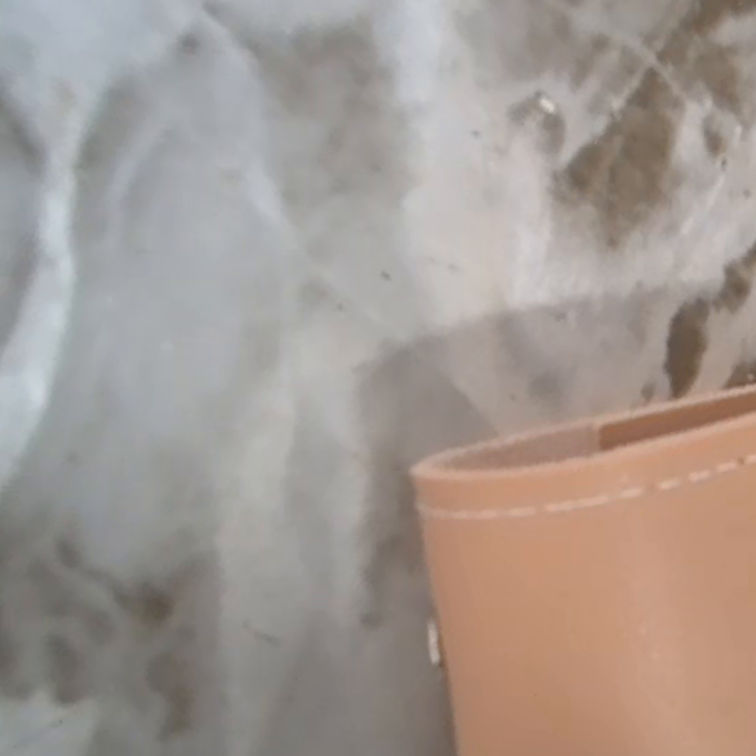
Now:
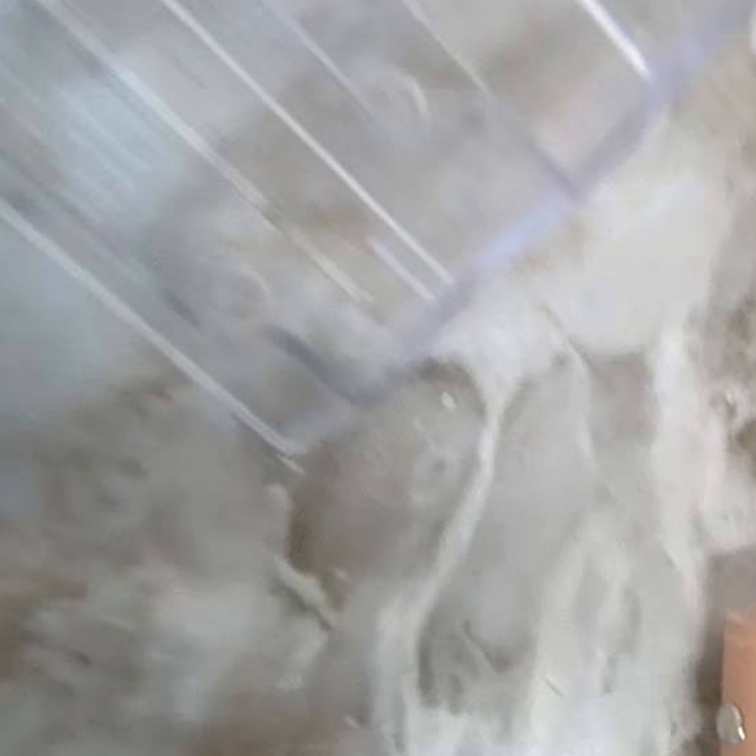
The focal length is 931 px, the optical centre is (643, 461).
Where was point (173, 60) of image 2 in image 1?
out of view
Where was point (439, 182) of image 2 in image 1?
out of view
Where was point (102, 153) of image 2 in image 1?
out of view
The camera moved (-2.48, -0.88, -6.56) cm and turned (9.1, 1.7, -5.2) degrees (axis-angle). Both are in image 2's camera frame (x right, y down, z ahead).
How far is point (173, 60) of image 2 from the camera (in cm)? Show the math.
Match in image 1: out of view, so can't triangulate
Depth ≈ 12.3 cm
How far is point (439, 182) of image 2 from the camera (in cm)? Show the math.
Match in image 1: out of view, so can't triangulate
Depth ≈ 13.9 cm
